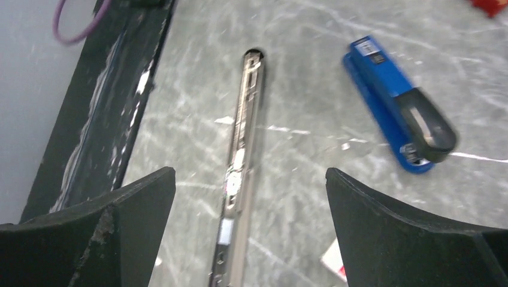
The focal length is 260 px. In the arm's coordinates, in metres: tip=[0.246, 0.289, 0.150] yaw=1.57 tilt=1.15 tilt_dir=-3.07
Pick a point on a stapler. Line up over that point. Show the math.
Stapler: pixel (419, 131)
Where the gripper would land: (276, 193)
Gap right in the image ~ 0.130 m
Gap up in the image ~ 0.045 m
Image right, in the arm's axes = (cos(yaw), sin(yaw)) = (cos(1.57), sin(1.57)) = (0.001, 1.000)
Image up, in the arm's axes = (-sin(yaw), cos(yaw)) = (-1.000, 0.001)
Move = gap right * image right + gap up * image up = 0.130 * (0.001, 1.000) + 0.045 * (-1.000, 0.001) = (-0.045, 0.130) m
Goal = tip + move = (0.246, 0.289) + (-0.045, 0.130) = (0.201, 0.419) m
Distance to move = sqrt((-0.045)**2 + 0.130**2) = 0.138 m
Already lined up (within 0.02 m)? 0.138 >= 0.02, so no
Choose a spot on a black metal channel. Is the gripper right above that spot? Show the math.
Black metal channel: pixel (88, 149)
Where the gripper would land: (276, 193)
Gap right in the image ~ -0.244 m
Gap up in the image ~ 0.059 m
Image right, in the arm's axes = (cos(yaw), sin(yaw)) = (cos(1.57), sin(1.57)) = (0.001, 1.000)
Image up, in the arm's axes = (-sin(yaw), cos(yaw)) = (-1.000, 0.001)
Move = gap right * image right + gap up * image up = -0.244 * (0.001, 1.000) + 0.059 * (-1.000, 0.001) = (-0.059, -0.244) m
Goal = tip + move = (0.246, 0.289) + (-0.059, -0.244) = (0.187, 0.045) m
Distance to move = sqrt((-0.059)**2 + (-0.244)**2) = 0.251 m
Lined up (within 0.02 m)? 0.251 >= 0.02, so no
